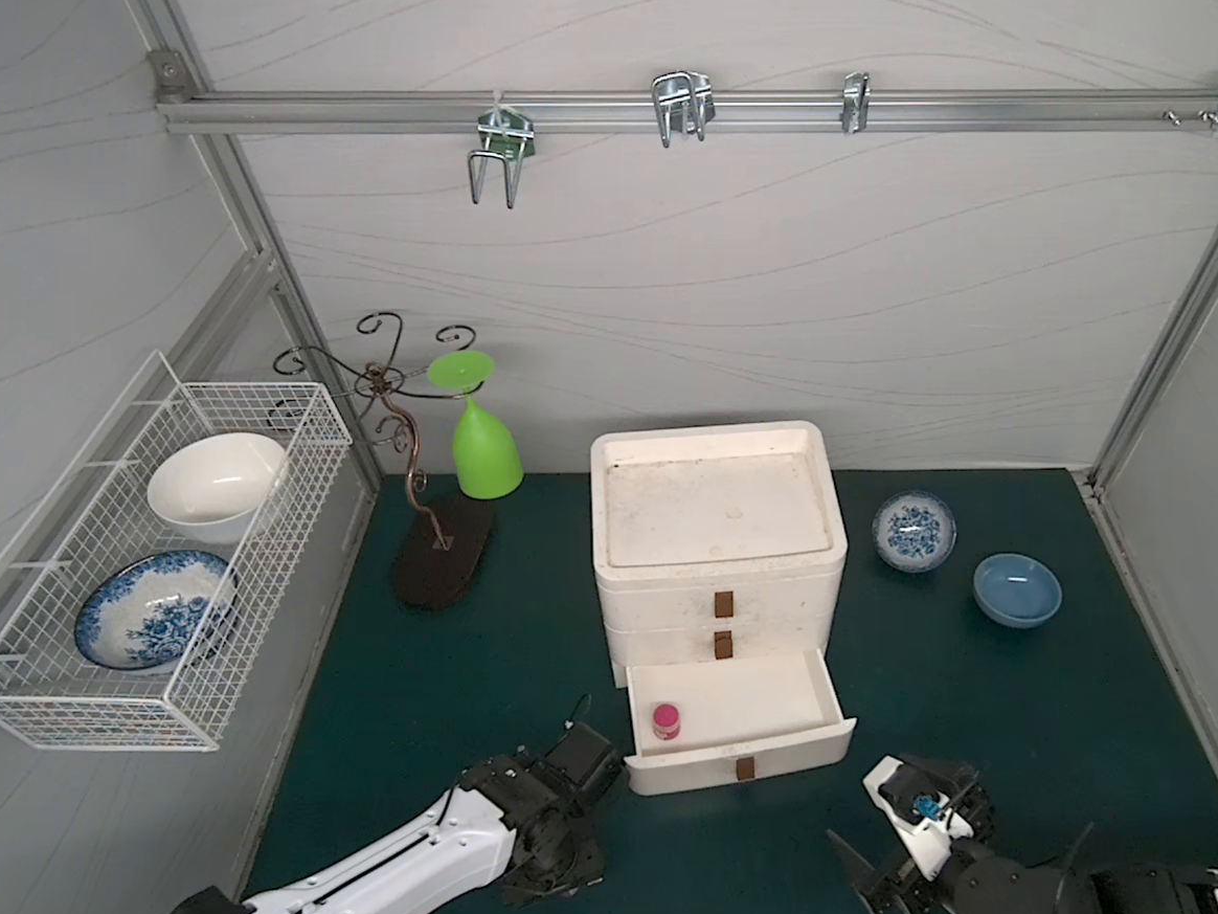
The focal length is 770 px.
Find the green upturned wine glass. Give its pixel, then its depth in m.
(486, 463), 0.945 m
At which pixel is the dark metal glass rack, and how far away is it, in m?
(430, 569), 1.101 m
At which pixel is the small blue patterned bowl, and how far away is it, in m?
(916, 532), 1.138 m
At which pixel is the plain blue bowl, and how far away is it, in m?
(1020, 591), 1.076 m
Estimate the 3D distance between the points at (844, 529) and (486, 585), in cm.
56.4
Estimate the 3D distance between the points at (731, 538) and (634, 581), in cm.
12.1
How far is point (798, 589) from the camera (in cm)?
83.9
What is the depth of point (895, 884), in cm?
59.3
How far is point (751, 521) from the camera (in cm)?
86.1
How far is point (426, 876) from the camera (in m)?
0.52
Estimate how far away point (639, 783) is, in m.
0.88
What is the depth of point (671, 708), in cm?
93.1
